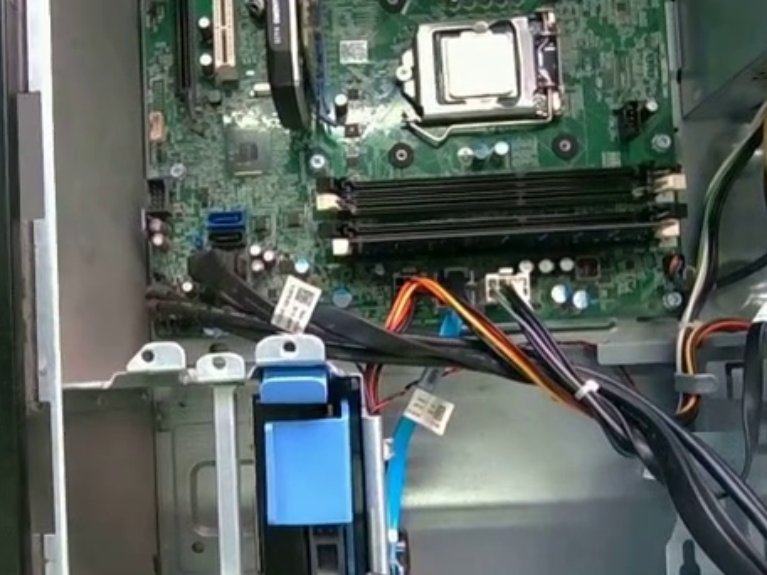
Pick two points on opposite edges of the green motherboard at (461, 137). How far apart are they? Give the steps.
True size ≈ 24.5 cm
Edges: (147, 137), (675, 137)
Apparent size = 675 − 147 = 528 px
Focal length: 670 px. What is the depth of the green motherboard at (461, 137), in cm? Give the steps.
Distance = focal length × true size ÷ apparent size = 670 × 24.5 ÷ 528 = 31.1 cm
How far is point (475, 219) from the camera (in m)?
0.300
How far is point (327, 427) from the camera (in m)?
0.165
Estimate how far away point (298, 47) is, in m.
0.245
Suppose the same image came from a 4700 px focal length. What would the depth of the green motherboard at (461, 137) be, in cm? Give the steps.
Distance = focal length × true size ÷ apparent size = 4700 × 24.5 ÷ 528 = 218.1 cm
